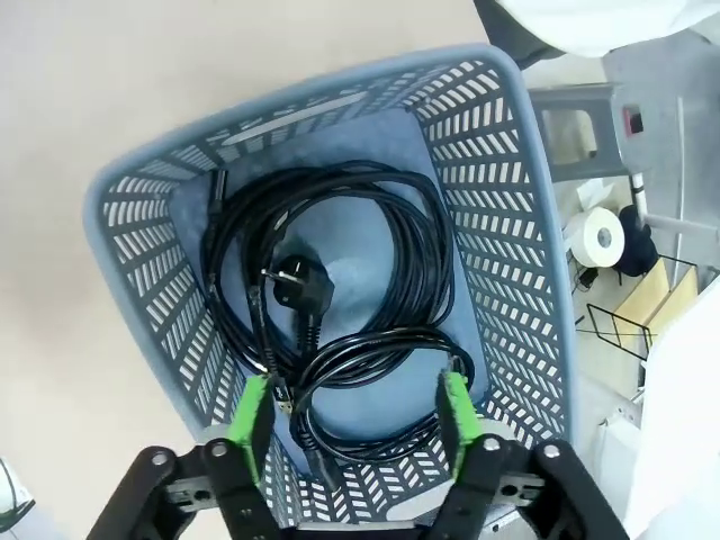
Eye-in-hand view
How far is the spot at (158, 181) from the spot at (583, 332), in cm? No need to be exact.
172 centimeters.

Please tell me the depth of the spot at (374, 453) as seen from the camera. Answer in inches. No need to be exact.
13 inches.

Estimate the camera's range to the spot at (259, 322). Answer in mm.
284 millimeters.

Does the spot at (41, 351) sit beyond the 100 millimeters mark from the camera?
Yes.

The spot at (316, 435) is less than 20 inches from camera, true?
Yes.

